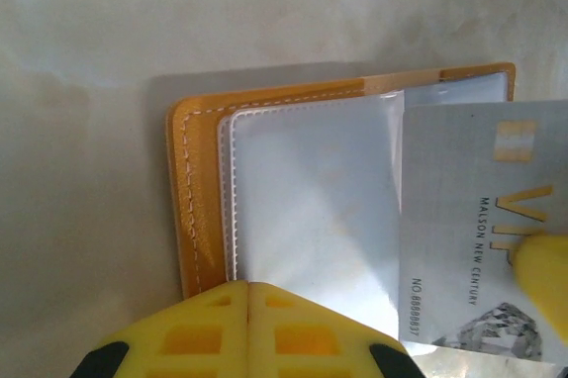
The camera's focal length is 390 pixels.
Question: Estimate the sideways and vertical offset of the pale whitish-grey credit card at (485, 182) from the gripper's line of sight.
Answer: right by 6.5 cm, up by 2.0 cm

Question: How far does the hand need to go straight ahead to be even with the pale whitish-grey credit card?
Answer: 2.3 cm

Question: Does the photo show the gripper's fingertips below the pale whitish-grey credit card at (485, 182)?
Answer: yes

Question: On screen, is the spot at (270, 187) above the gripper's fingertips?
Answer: yes

